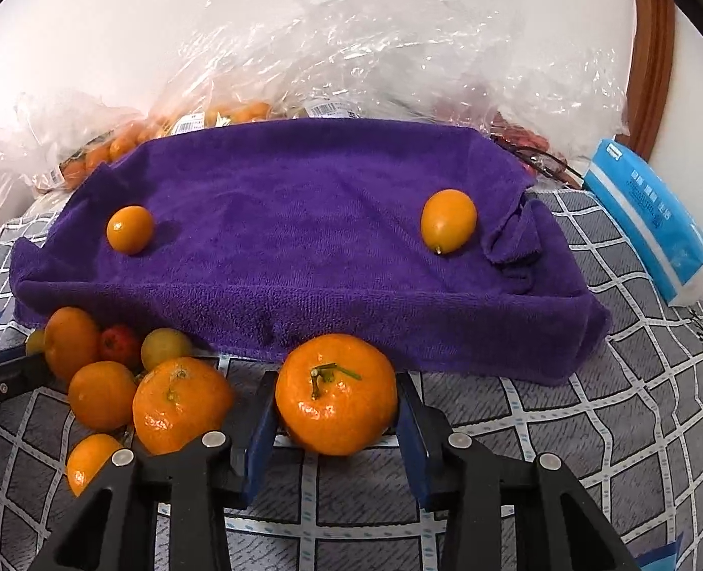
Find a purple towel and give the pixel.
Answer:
(306, 241)

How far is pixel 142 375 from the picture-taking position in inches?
4.58

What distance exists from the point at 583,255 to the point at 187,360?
252mm

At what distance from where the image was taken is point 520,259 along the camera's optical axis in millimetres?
149

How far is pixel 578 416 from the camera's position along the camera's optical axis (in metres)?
0.105

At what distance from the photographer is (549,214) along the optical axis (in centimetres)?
15.6

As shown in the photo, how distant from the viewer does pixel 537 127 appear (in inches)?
11.34

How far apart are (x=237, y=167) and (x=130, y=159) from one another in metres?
0.114

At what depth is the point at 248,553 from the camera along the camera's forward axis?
0.075m

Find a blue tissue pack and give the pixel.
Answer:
[649,221]

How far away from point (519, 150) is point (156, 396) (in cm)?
34.0

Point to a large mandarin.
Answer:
(335, 392)

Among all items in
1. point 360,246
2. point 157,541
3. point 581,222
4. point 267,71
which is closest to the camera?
point 157,541

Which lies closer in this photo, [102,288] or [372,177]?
[102,288]

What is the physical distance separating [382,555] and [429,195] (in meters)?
0.214

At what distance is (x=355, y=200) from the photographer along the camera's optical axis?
20.8 cm

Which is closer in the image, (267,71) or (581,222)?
(581,222)

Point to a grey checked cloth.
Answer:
[583,439]

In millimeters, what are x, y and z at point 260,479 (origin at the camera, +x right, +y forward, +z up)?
(-24, 71, -53)

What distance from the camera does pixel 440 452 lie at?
0.233 ft

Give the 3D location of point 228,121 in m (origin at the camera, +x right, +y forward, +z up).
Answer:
(-0.125, 0.276, 0.173)
